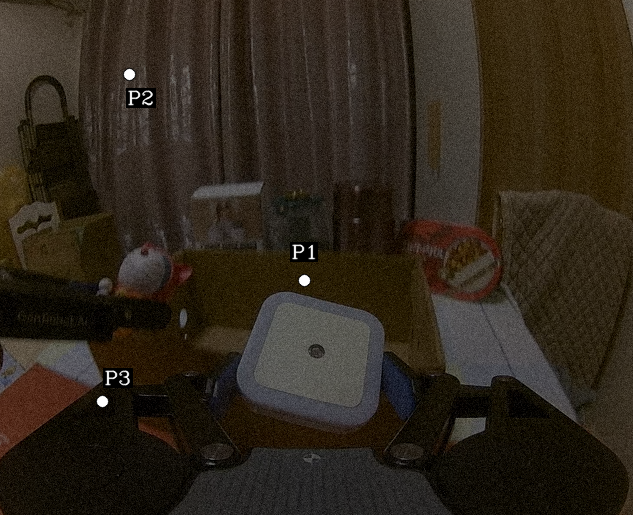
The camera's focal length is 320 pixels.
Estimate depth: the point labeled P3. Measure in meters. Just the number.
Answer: 0.067
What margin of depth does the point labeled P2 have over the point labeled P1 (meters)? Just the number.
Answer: 0.926
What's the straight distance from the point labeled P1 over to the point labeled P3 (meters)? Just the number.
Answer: 0.360
